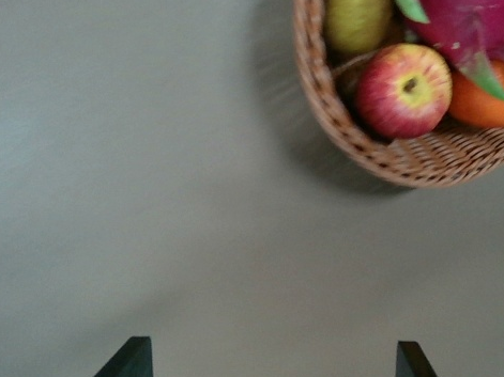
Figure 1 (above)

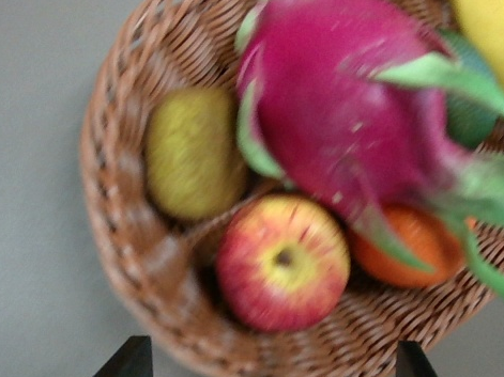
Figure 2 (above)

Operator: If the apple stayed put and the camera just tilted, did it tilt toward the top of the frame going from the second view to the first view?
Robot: No.
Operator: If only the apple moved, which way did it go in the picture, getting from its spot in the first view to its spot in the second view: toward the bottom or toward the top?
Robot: Toward the bottom.
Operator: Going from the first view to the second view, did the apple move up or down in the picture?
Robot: Down.
